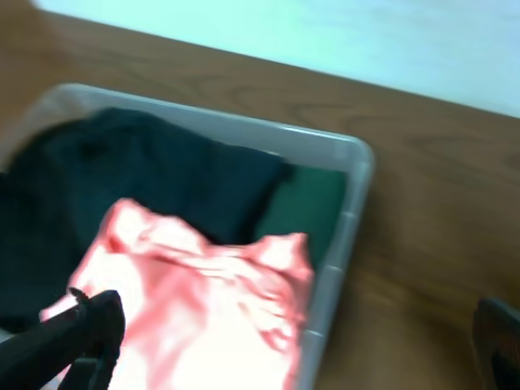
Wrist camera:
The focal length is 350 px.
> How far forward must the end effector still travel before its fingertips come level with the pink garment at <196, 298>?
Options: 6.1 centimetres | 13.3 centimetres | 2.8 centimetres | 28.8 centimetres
13.3 centimetres
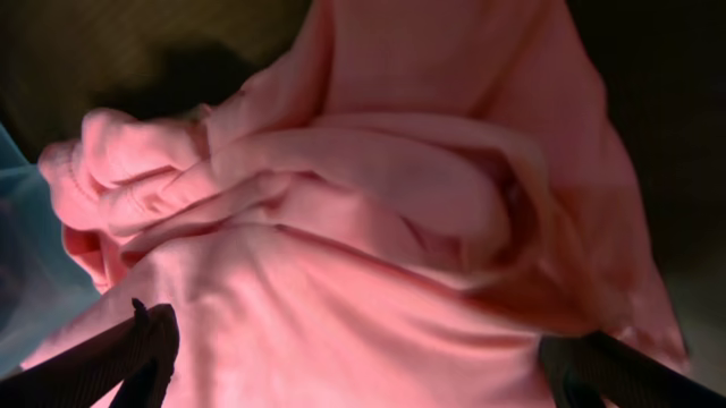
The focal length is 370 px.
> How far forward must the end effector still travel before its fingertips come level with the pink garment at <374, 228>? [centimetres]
1.0 centimetres.
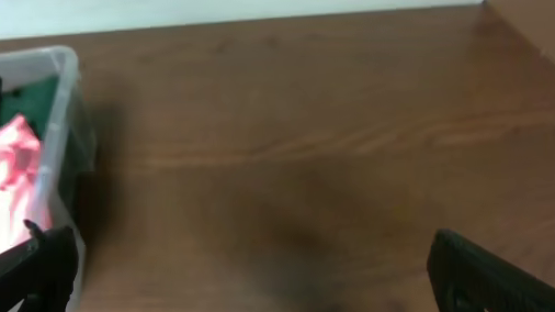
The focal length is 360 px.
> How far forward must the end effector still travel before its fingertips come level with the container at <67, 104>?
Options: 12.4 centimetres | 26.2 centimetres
26.2 centimetres
